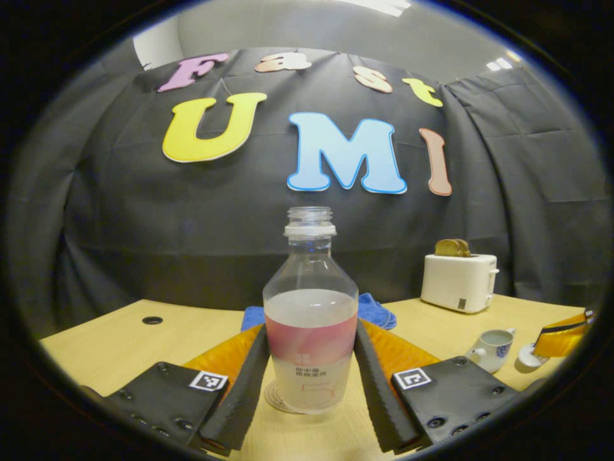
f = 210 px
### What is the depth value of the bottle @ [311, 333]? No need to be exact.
Looks like 4 inches.

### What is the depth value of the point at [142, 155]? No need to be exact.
Looks like 18 inches.

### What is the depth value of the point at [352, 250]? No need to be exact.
Looks like 22 inches.

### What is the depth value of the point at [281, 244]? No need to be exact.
Looks like 21 inches.

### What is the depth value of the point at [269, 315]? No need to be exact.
Looks like 4 inches.

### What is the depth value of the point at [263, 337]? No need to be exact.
Looks like 5 inches.

